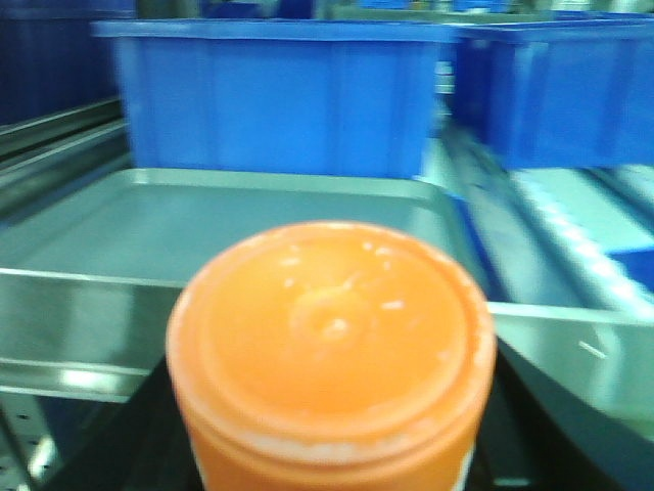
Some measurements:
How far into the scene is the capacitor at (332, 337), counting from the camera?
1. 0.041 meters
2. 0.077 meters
2
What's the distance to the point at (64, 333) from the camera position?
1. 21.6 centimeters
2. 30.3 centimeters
2
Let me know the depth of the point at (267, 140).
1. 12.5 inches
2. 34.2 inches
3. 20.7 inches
3
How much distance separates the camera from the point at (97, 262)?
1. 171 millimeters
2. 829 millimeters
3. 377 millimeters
3
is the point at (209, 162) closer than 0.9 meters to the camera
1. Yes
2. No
1
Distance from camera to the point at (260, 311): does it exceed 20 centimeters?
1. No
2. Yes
1
